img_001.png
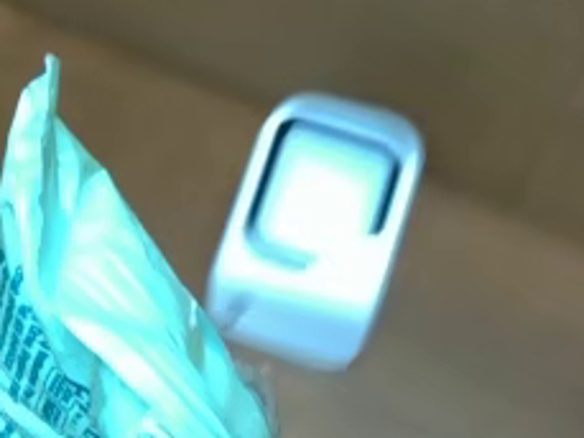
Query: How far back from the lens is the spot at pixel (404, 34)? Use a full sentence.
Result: In camera coordinates, the spot at pixel (404, 34) has a depth of 48.5 cm.
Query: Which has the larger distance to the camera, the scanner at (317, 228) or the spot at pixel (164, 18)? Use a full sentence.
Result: Of the scanner at (317, 228) and the spot at pixel (164, 18), the more remote from the camera is the spot at pixel (164, 18).
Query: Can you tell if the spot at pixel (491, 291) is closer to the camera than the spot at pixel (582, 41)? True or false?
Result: false
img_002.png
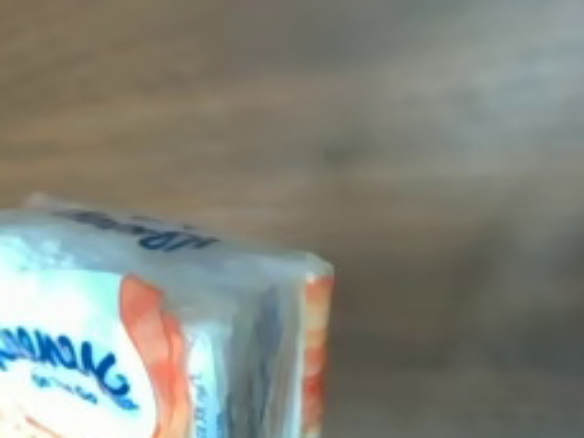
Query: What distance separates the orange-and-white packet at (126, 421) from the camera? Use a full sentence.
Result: The camera sees the orange-and-white packet at (126, 421) at a depth of 9.0 cm.
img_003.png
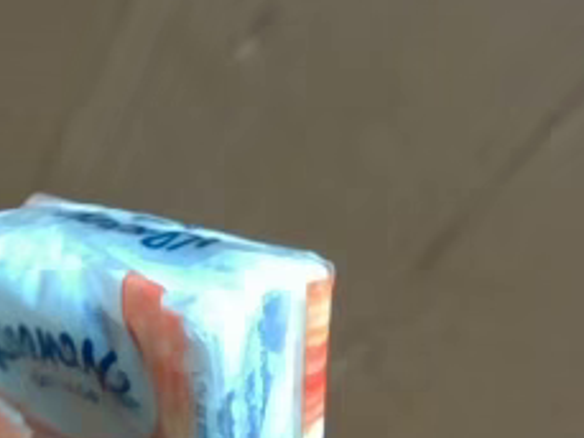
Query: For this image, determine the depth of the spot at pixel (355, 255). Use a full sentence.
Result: The camera sees the spot at pixel (355, 255) at a depth of 32.2 cm.
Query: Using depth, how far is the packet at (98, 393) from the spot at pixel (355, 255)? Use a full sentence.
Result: A string stretched from the packet at (98, 393) to the spot at pixel (355, 255) would measure 23.3 cm.
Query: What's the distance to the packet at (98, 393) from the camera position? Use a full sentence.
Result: Looking through the camera, the packet at (98, 393) is about 9.3 cm away.
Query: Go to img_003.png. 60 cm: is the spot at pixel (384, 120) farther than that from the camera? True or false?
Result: false
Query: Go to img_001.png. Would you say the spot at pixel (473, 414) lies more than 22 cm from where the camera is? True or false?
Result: true
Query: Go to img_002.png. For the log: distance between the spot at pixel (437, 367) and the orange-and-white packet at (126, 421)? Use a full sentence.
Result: The segment joining the spot at pixel (437, 367) and the orange-and-white packet at (126, 421) has a length of 14.2 cm.
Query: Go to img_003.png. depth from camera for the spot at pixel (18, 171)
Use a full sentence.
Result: The spot at pixel (18, 171) has a depth from the camera of 34.2 cm.
